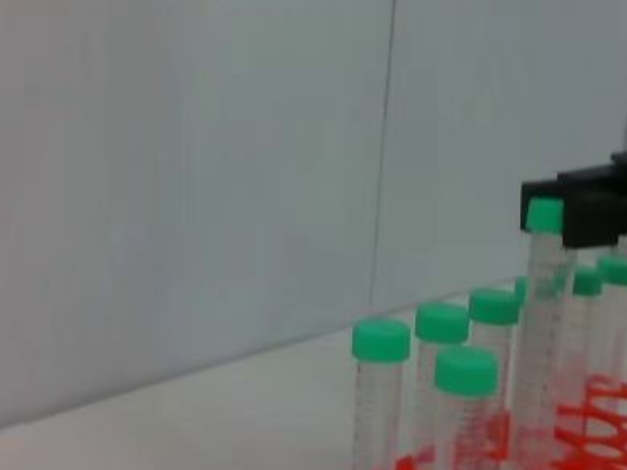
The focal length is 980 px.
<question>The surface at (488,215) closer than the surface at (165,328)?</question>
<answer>no</answer>
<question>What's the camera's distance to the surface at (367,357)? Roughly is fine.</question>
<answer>352 mm</answer>
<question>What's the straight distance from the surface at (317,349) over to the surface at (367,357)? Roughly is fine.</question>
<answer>325 mm</answer>
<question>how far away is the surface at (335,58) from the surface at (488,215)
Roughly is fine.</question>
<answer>241 mm</answer>
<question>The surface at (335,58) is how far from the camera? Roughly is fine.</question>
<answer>658 mm</answer>
